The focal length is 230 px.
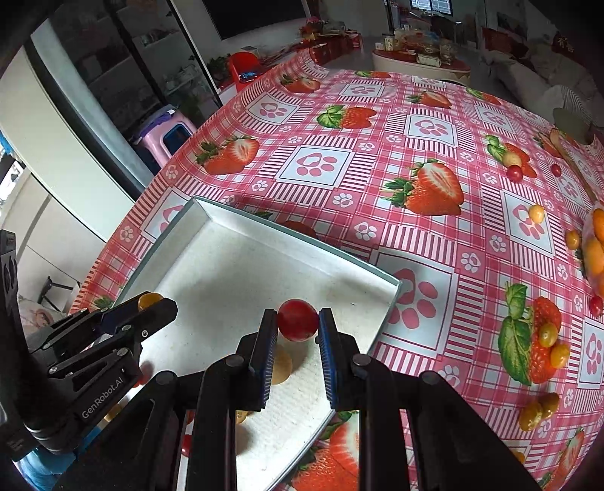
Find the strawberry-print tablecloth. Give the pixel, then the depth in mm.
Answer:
[378,151], 235 mm

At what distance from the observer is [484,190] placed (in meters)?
0.176

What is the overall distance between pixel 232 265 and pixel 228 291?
25mm

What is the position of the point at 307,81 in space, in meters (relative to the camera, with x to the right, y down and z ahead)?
(0.023, -0.367, 0.380)

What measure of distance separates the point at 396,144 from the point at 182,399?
0.299 m

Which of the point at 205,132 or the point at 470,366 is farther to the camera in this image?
the point at 205,132

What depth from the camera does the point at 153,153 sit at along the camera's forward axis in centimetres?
100.4

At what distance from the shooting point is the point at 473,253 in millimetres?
152

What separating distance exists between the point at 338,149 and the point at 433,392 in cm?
26.1

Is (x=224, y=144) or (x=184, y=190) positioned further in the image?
(x=224, y=144)

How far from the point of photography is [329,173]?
233mm

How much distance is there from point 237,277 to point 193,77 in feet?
6.221

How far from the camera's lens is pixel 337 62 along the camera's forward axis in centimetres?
208.5

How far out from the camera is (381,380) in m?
0.066

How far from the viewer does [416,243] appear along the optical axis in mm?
170

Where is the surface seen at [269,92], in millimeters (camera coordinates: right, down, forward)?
(-47, -296, 336)

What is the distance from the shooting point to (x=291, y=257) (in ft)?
0.604

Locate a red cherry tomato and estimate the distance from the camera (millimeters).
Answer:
[297,320], 116 millimeters

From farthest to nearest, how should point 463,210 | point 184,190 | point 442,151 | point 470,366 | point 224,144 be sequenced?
point 224,144 > point 184,190 > point 442,151 > point 463,210 > point 470,366
